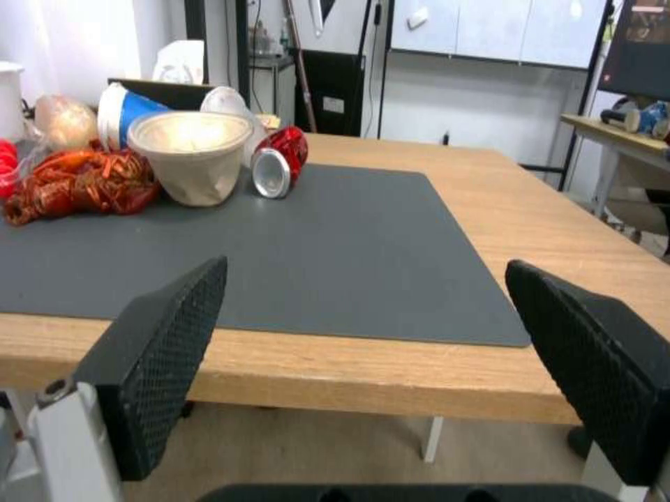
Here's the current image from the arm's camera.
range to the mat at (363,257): 0.367 meters
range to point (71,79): 0.779 meters
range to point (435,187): 0.576 meters
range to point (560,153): 2.987 meters
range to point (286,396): 0.235 meters
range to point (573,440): 1.186 meters
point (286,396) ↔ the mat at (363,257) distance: 0.163 meters
